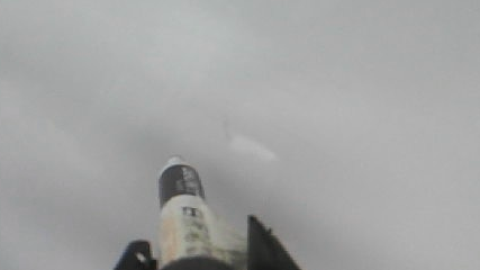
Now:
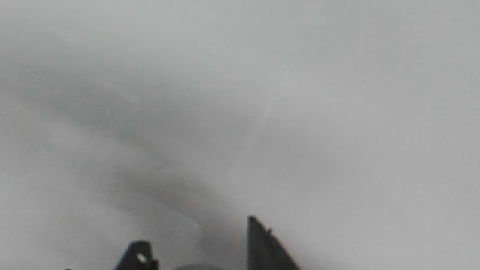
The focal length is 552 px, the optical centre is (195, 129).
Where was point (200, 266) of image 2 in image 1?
on the gripper
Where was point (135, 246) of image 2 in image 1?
on the gripper
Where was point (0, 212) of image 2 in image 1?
out of view
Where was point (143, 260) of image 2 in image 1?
on the gripper
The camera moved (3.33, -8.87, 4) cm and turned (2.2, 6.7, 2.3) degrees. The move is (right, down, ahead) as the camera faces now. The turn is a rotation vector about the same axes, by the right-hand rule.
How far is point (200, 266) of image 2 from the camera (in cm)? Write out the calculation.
Match in image 1: it moves with the camera, so can't triangulate
Depth by eye: about 9.9 cm
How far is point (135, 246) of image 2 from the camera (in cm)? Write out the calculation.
Match in image 1: it moves with the camera, so can't triangulate
Depth by eye: about 10.8 cm
